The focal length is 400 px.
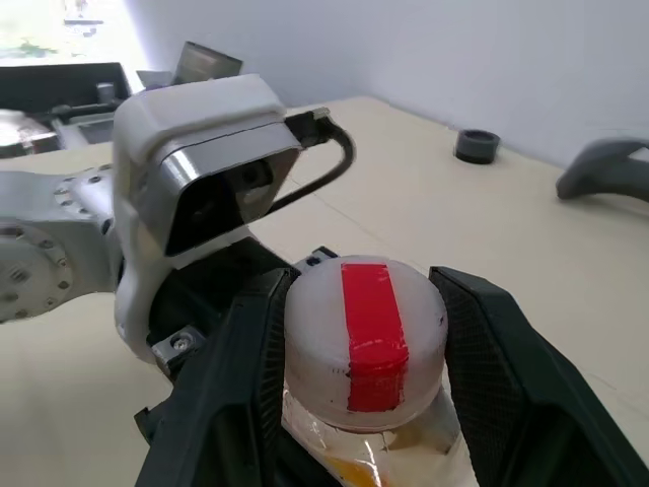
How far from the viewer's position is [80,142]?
0.944 m

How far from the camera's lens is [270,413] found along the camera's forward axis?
0.067 meters

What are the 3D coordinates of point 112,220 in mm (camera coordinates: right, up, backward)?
(-88, 10, -168)

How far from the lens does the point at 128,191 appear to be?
0.111 metres

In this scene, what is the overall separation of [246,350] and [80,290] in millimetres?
156

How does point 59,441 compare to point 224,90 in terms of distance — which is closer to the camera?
point 224,90

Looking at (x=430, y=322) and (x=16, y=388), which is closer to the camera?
(x=430, y=322)

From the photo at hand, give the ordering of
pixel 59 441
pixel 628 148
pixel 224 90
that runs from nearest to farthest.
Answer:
pixel 224 90 < pixel 59 441 < pixel 628 148

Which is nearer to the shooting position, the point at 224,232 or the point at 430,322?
the point at 430,322

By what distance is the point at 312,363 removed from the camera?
81 mm

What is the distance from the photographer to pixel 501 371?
2.53 inches

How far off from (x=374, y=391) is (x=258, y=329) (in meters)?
0.027

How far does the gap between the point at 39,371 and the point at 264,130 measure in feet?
0.855

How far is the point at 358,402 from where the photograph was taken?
0.265 ft

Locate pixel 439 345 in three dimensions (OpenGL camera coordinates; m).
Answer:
(0.025, -0.021, -0.082)

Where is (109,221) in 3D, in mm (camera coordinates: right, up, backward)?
(-89, 10, -169)

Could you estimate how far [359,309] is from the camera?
86 mm

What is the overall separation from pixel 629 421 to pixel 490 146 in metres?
0.425

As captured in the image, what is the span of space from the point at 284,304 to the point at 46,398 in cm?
24.7

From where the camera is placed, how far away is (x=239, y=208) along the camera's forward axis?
126 mm

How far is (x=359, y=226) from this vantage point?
17.13 inches

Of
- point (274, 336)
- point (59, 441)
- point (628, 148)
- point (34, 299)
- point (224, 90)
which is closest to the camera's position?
point (274, 336)
